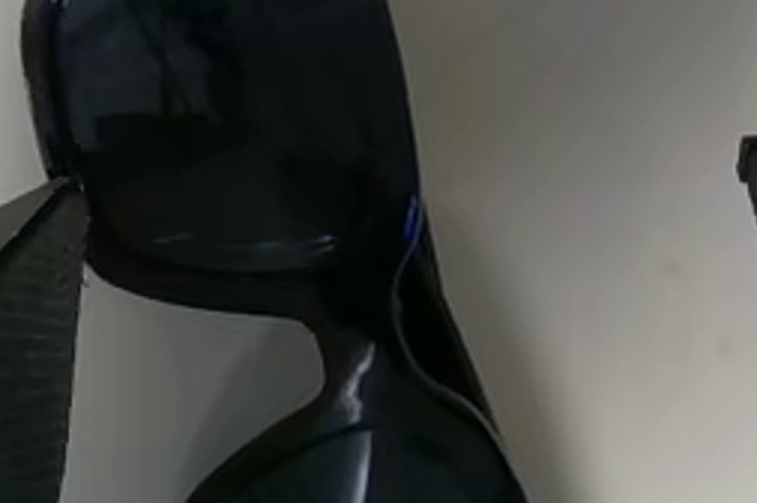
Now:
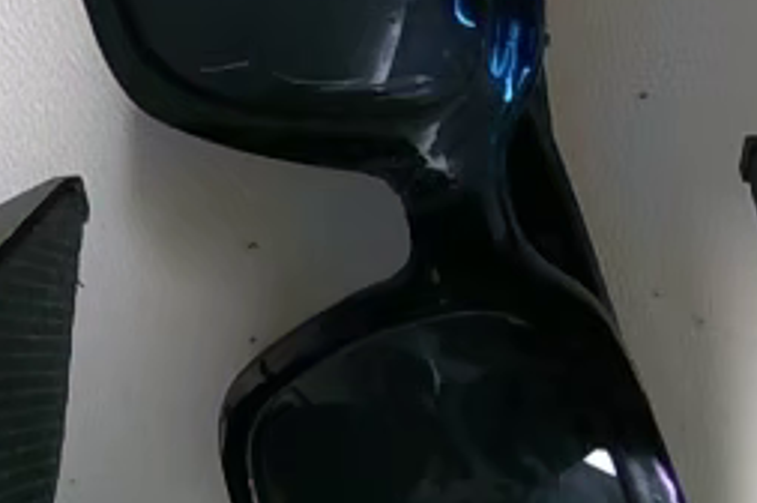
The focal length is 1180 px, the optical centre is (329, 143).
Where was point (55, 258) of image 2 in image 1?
on the gripper
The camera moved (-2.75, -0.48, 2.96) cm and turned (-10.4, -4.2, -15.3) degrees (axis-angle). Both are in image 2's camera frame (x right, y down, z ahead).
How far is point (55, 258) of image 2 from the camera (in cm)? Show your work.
In image 1: it moves with the camera, so can't triangulate
Depth by eye ≈ 11.6 cm
